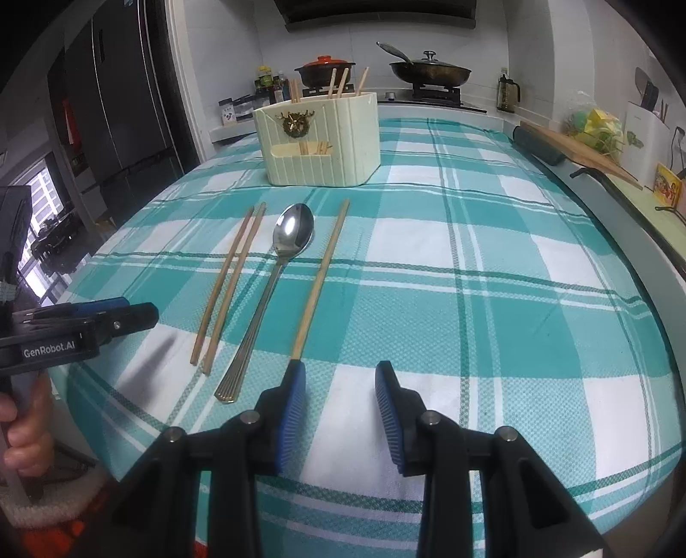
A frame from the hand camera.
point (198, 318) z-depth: 193 mm
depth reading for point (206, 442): 69 mm
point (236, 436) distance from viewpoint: 68 mm
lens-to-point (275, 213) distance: 298 mm
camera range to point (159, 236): 317 mm
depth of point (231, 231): 283 mm
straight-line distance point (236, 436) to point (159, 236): 365 mm
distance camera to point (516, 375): 131 mm
